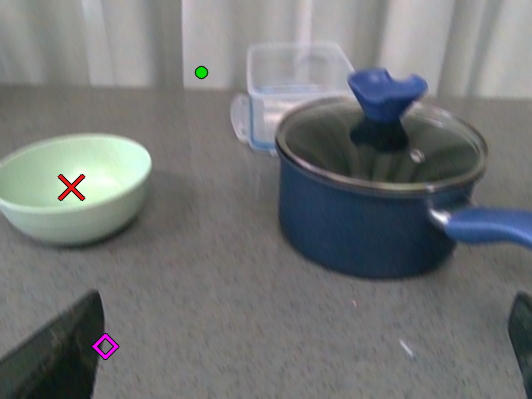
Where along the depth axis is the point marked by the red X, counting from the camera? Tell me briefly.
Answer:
It's roughly 48.0 centimeters from the lens.
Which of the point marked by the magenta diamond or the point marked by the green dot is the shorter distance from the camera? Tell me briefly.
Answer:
The point marked by the magenta diamond, by the look of it.
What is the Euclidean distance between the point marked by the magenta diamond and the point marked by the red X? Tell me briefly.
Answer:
Estimated: 20.3 centimeters.
